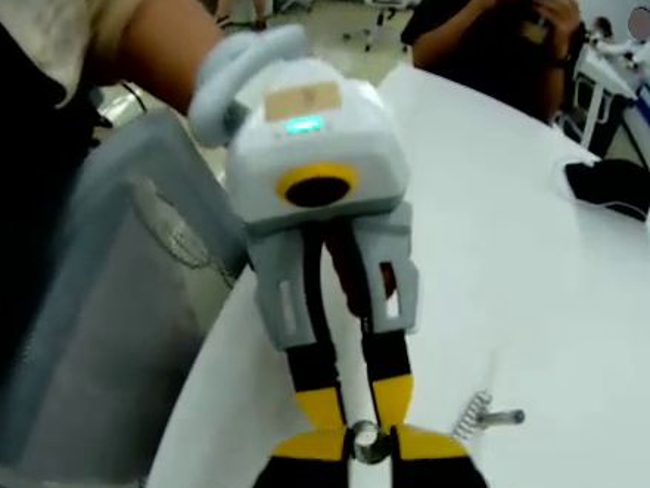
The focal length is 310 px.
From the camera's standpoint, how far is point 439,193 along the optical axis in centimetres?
34.1

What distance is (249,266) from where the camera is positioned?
0.284 metres

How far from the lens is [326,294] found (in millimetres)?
271

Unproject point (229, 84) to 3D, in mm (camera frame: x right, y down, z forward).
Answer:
(-36, -57, 98)

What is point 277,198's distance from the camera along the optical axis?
113mm

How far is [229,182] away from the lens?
4.19 inches

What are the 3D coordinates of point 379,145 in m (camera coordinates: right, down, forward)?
(0.016, -0.031, 0.094)

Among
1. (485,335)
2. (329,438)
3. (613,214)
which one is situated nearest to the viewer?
(329,438)

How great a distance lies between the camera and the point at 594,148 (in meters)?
1.515

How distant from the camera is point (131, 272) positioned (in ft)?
0.730

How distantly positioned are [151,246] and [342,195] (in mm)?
204

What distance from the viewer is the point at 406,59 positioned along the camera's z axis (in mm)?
2181

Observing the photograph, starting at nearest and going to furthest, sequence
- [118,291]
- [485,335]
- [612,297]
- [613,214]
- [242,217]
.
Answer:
1. [242,217]
2. [118,291]
3. [485,335]
4. [612,297]
5. [613,214]

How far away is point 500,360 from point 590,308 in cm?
15.9

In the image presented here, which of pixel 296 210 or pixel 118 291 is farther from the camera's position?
pixel 118 291

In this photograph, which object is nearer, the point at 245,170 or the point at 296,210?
the point at 245,170

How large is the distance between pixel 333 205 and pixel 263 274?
0.160ft

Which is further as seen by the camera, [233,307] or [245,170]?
[233,307]

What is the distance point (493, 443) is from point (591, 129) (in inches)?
78.70

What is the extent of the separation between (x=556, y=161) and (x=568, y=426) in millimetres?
419

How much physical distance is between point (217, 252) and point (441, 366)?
0.227m

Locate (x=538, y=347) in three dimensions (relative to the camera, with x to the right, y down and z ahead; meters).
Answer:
(0.209, 0.099, 0.241)

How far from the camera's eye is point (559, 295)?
272 millimetres
